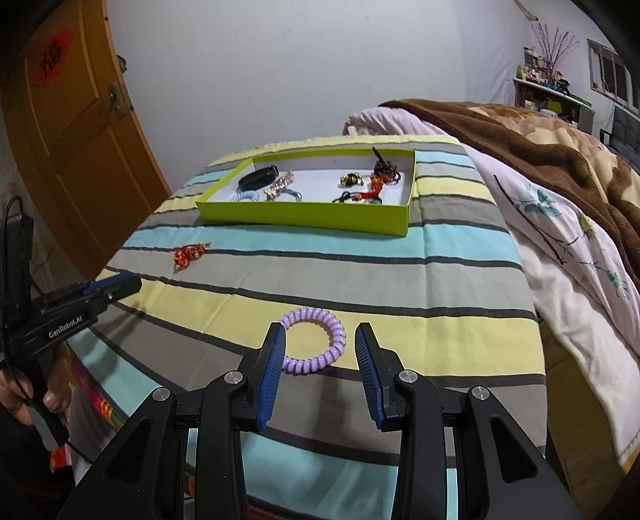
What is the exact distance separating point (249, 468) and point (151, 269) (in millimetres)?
280

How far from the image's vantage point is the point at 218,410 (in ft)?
0.200

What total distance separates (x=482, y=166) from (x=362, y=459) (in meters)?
0.499

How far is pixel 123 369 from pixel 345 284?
0.235 meters

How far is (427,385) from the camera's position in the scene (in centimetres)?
7.1

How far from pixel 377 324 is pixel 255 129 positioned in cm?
138.1

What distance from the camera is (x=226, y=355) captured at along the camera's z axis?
0.564 ft

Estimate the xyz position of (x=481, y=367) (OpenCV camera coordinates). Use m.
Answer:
(0.105, 0.064, 0.124)

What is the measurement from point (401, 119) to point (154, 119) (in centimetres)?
130.1

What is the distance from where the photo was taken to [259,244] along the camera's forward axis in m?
0.262

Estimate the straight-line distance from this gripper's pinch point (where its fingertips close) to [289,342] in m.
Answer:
0.051

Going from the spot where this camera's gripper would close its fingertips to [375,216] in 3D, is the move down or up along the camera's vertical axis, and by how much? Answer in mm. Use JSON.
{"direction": "up", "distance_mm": 84}

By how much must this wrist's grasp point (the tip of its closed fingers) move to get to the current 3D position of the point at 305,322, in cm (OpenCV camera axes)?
(-1.0, 0.4, 5.2)

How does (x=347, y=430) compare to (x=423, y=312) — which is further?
(x=423, y=312)

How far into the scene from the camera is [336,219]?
0.239 metres

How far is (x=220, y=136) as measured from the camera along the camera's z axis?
1172 millimetres

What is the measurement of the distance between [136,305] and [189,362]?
0.445 ft

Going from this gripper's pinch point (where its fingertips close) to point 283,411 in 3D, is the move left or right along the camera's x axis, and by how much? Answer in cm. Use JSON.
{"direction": "left", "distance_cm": 2.3}

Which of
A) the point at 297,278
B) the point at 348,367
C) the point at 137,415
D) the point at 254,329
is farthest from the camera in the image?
the point at 297,278

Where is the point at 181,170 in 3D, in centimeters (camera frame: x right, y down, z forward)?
(-82.6, -59.5, 123.7)

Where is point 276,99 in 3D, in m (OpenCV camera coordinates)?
(-0.228, -0.931, 1.106)

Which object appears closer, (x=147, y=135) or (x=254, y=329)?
(x=254, y=329)

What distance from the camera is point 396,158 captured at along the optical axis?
308mm

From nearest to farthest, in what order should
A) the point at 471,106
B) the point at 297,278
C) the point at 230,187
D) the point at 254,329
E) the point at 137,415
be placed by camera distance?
1. the point at 137,415
2. the point at 254,329
3. the point at 297,278
4. the point at 230,187
5. the point at 471,106

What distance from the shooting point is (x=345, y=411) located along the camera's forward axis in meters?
0.129

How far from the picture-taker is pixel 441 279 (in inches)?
7.08
